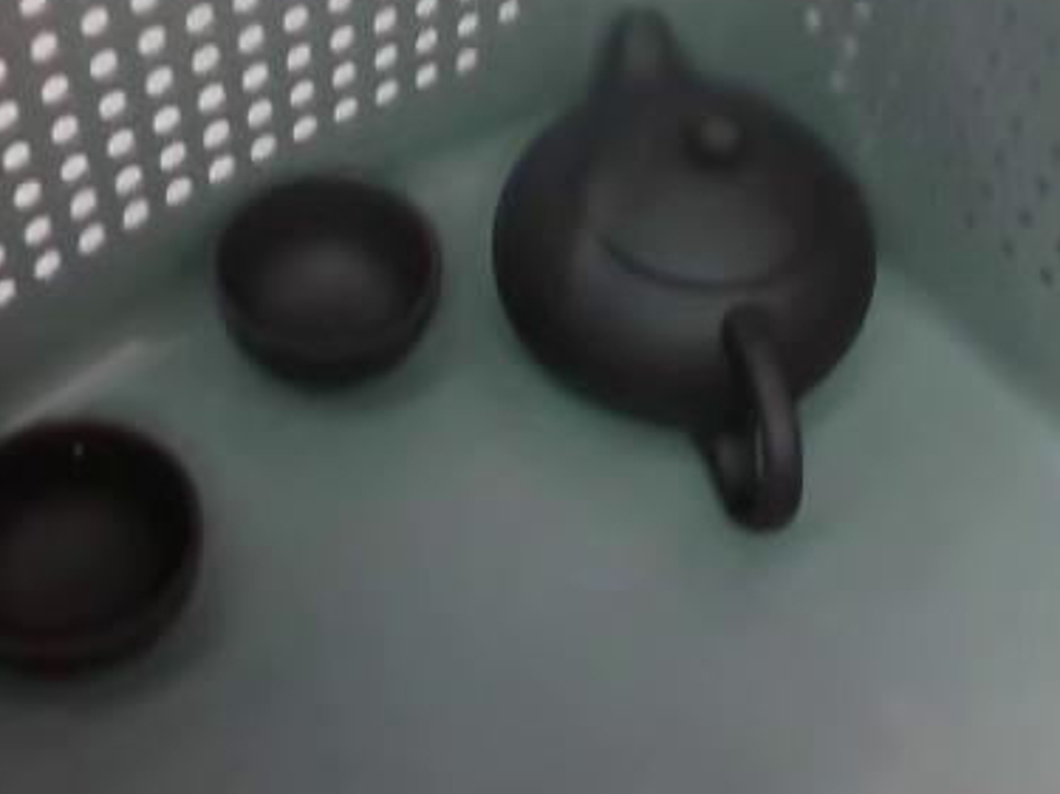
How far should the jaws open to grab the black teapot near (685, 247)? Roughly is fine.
about 3 inches
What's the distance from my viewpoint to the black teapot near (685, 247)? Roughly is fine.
about 14 inches
